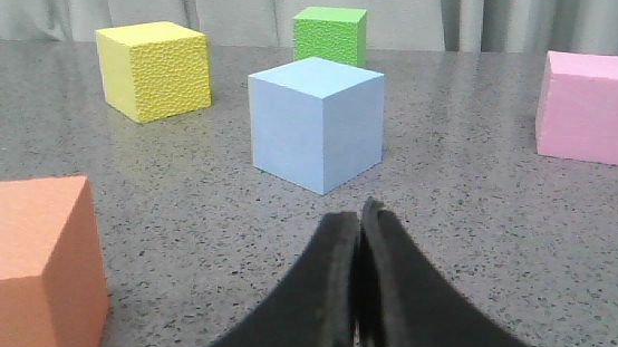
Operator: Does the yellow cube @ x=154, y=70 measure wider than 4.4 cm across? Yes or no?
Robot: yes
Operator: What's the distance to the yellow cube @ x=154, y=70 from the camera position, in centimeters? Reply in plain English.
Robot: In this image, the depth of the yellow cube @ x=154, y=70 is roughly 40.5 cm.
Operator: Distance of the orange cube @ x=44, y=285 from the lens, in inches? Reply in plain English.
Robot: From the lens, the orange cube @ x=44, y=285 is about 6.1 in away.
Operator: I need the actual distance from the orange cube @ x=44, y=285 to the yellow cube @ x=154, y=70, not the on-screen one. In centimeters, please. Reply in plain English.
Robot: The 3D distance between the orange cube @ x=44, y=285 and the yellow cube @ x=154, y=70 comes to 27.1 cm.
